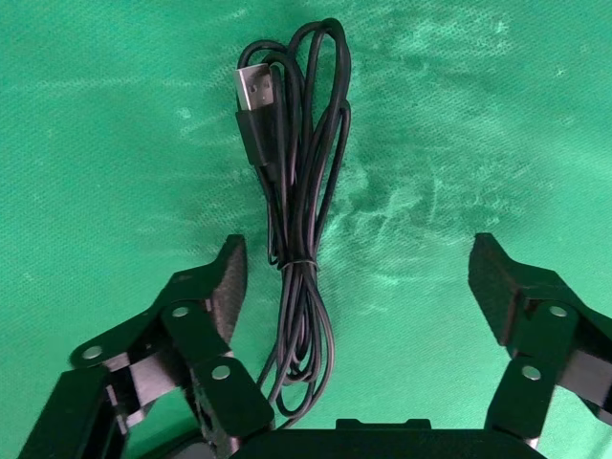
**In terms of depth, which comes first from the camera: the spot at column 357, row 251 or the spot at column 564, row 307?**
spot at column 564, row 307

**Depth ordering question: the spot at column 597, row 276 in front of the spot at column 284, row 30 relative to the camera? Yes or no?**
No.

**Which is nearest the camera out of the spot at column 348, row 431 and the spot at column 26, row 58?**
spot at column 348, row 431

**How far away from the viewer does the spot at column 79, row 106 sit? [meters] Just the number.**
0.137

